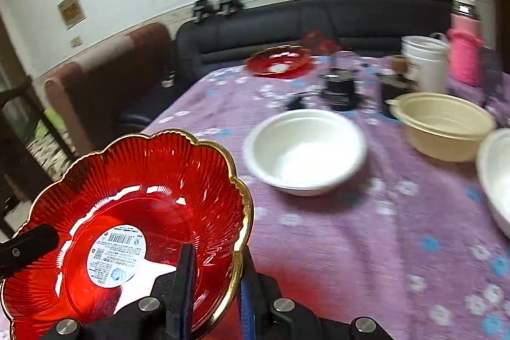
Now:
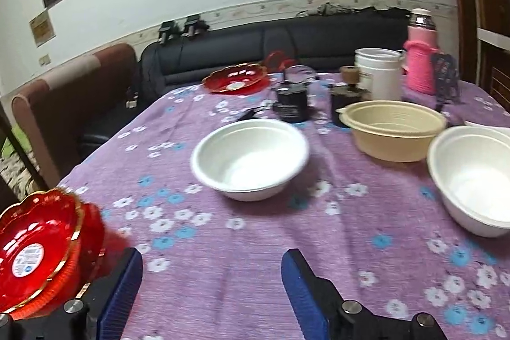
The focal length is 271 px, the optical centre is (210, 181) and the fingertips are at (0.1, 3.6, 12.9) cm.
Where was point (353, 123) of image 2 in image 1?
[407, 119]
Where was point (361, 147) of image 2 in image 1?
[412, 142]
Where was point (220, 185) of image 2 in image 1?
[275, 180]
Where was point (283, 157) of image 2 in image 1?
[338, 152]
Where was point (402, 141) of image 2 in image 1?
[454, 142]
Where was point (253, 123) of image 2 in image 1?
[304, 113]
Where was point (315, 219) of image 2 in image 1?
[367, 218]
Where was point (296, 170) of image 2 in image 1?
[354, 168]
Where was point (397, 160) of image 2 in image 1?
[447, 159]
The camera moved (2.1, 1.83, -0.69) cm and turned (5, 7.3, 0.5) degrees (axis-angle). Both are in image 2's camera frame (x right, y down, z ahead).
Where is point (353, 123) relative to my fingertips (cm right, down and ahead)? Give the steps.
Match in image 1: (407, 119)
Lens distortion: too large to triangulate
Estimated depth ≈ 27.4 cm
Right of the camera ≈ 16.5 cm
Down from the camera ≈ -6.7 cm
Offset = (right, down, depth) - fingertips = (16.5, -6.7, 27.4) - (0.1, 3.6, 12.9) = (16.4, -10.3, 14.5) cm
Between the fingers? no
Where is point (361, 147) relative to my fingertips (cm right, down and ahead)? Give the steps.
Match in image 1: (412, 142)
Lens distortion: too large to triangulate
Estimated depth ≈ 29.6 cm
Right of the camera ≈ 18.8 cm
Down from the camera ≈ -4.3 cm
Offset = (right, down, depth) - fingertips = (18.8, -4.3, 29.6) - (0.1, 3.6, 12.9) = (18.7, -7.9, 16.7) cm
Between the fingers? no
